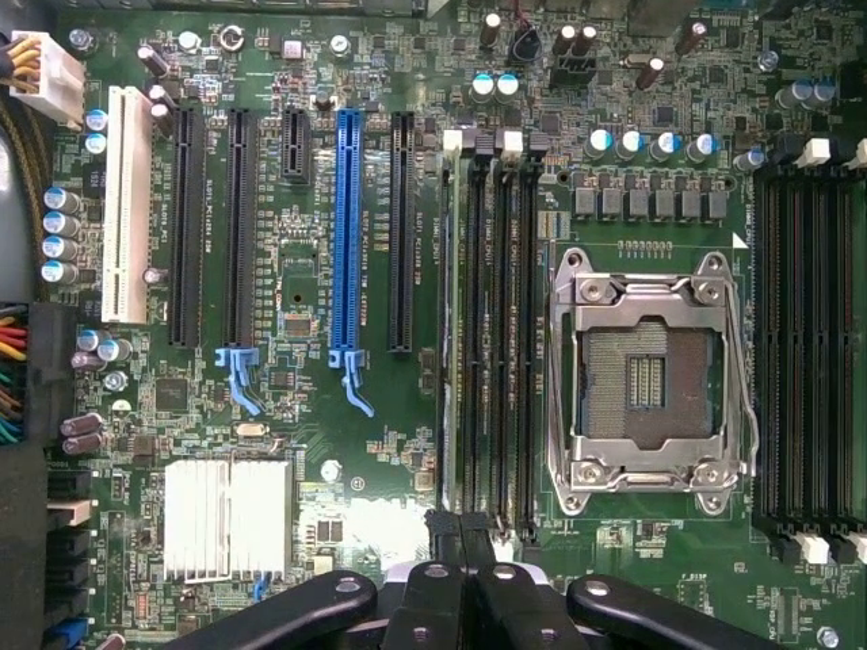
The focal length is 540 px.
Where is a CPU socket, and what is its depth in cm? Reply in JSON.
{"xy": [649, 381], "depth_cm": 20.7}
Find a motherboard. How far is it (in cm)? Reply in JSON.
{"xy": [327, 448], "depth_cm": 20.5}
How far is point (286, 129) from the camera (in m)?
0.20
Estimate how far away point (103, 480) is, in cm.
20.3
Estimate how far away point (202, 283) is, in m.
0.20
